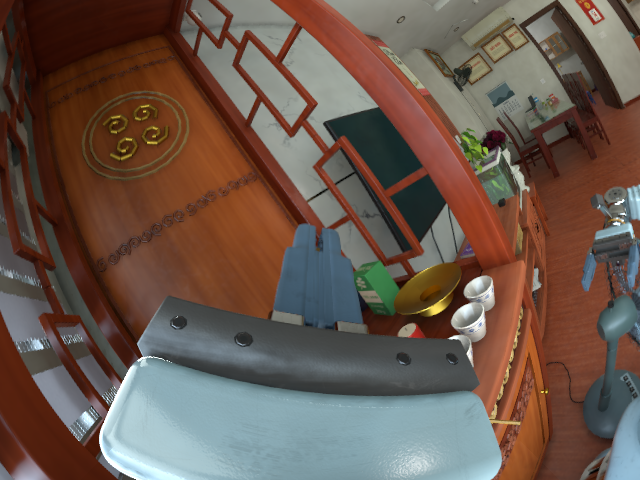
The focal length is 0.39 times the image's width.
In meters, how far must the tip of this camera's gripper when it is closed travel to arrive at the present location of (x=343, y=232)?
0.834

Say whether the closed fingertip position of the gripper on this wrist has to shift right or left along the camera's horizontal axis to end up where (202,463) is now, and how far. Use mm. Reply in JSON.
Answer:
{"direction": "left", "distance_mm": 17}

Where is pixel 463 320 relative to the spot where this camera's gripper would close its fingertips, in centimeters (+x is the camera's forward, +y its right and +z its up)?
(20.0, 24.1, -12.9)

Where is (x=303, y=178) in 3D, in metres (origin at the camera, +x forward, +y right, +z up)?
(0.961, -0.065, 0.241)

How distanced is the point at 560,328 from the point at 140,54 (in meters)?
2.611

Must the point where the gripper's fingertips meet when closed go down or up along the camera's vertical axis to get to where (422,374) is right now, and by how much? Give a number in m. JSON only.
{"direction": "down", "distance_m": 0.033}

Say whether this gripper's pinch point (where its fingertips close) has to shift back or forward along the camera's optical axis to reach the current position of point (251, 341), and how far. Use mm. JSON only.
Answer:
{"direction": "back", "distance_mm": 96}

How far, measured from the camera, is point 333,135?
2.826 ft

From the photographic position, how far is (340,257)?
0.394ft

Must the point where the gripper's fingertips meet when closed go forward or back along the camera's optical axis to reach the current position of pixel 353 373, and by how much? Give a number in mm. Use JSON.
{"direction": "back", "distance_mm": 98}

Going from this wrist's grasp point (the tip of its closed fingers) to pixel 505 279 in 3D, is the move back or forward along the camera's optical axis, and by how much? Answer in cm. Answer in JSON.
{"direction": "forward", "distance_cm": 23.3}

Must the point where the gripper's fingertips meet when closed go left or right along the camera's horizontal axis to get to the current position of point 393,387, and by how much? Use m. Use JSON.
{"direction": "right", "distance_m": 0.022}

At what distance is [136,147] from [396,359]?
0.900m

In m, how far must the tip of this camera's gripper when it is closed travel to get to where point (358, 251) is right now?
0.853

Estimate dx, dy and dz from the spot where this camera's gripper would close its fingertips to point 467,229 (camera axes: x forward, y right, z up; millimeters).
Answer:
(303, 308, 26)

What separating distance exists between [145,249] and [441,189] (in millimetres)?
753

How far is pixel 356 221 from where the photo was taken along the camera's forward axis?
703 mm

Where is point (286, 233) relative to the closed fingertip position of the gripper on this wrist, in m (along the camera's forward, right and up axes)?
(0.674, -0.107, 0.025)

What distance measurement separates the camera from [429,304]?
1.471 feet

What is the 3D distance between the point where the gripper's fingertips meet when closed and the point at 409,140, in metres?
0.395
